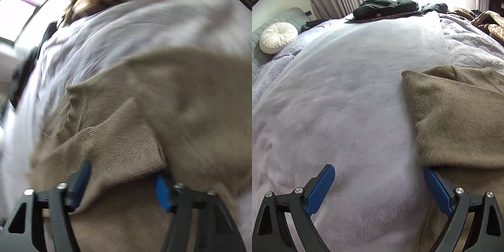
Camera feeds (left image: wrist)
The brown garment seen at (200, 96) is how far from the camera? 9.9 centimetres.
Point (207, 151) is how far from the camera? 9.1 centimetres.
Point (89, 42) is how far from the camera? 18.5 centimetres.
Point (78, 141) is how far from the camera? 14.9 centimetres.
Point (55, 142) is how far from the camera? 18.0 centimetres.
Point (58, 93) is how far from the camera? 21.1 centimetres.
